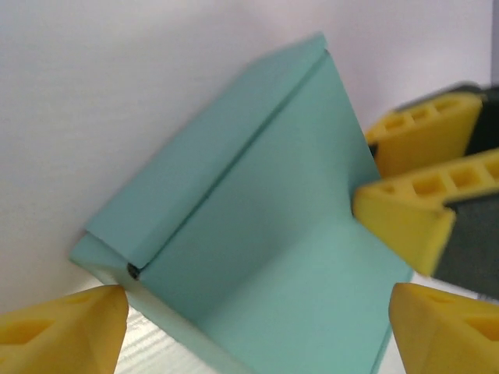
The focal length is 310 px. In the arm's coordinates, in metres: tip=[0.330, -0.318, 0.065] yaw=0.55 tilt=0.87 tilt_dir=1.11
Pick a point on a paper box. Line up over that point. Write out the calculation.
Paper box: pixel (257, 234)
Spot straight below the gripper: (253, 300)
Gap right in the image ≈ 0.001 m
Gap up in the image ≈ 0.021 m
Image right, in the arm's axes = (cos(yaw), sin(yaw)) = (cos(0.55), sin(0.55)) = (0.853, 0.523)
Image up, in the arm's axes = (-sin(yaw), cos(yaw)) = (-0.523, 0.853)
Move = gap right · image right + gap up · image up = 0.001 · (0.853, 0.523) + 0.021 · (-0.523, 0.853) = (-0.010, 0.018) m
Target = tip + move = (0.330, -0.318) + (-0.010, 0.018) = (0.320, -0.300) m
Distance to move = √((-0.010)² + 0.018²) = 0.021 m
Lined up before moving (within 0.02 m)? 0.021 ≥ 0.02, so no
